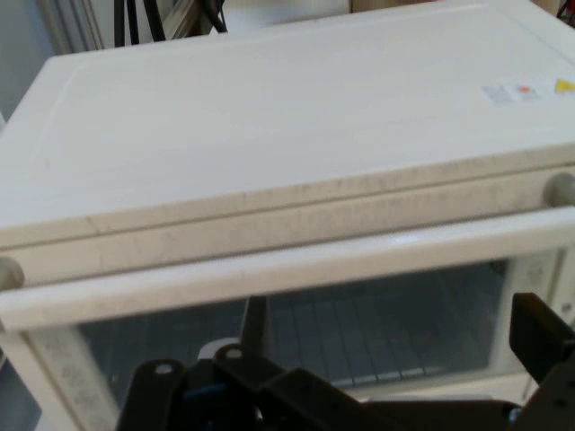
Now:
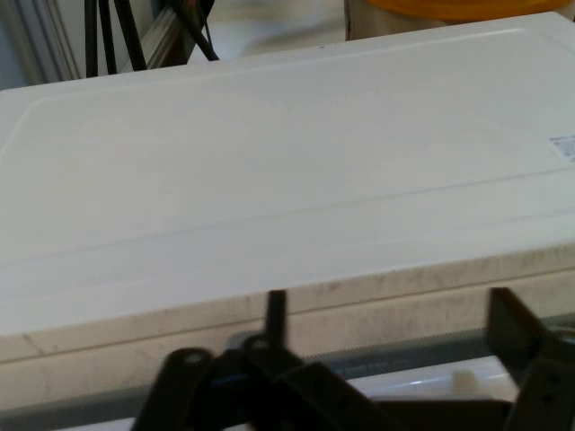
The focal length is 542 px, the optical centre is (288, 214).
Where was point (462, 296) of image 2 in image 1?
[400, 198]
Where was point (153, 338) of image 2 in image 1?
[176, 224]
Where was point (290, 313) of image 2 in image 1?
[274, 208]
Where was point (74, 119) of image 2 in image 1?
[112, 79]
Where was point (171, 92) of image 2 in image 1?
[189, 58]
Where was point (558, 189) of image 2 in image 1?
[479, 123]
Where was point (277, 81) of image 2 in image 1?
[276, 48]
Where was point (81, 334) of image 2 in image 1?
[126, 218]
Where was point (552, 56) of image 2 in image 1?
[503, 26]
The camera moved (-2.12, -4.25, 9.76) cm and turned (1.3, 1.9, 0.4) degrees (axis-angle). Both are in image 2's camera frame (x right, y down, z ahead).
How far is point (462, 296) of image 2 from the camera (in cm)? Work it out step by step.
Same point in image 1: (400, 198)
Lens distortion: small
Corrected for the turn = (400, 198) rotated by (-1.3, -1.9, -0.4) degrees = (381, 210)
Shift in y = 210 - 296 = -86 px
Pixels from centre = 210 - 214 = -4 px
Depth = (focal length * move down - pixels from centre * move ahead) / shift = (542 * (-4.25) - (-4) * 9.76) / (-86) = (-2303.5 - (-39.04)) / (-86) = -2264.46 / (-86) = 26.3 cm
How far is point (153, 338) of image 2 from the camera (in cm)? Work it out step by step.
Same point in image 1: (176, 224)
Lens distortion: small
Corrected for the turn = (176, 224) rotated by (-1.3, -1.9, -0.4) degrees = (157, 237)
Shift in y = 237 - 338 = -101 px
Pixels from centre = 237 - 214 = 23 px
Depth = (focal length * move down - pixels from centre * move ahead) / shift = (542 * (-4.25) - 23 * 9.76) / (-101) = (-2303.5 - 224.48) / (-101) = -2527.98 / (-101) = 25.0 cm
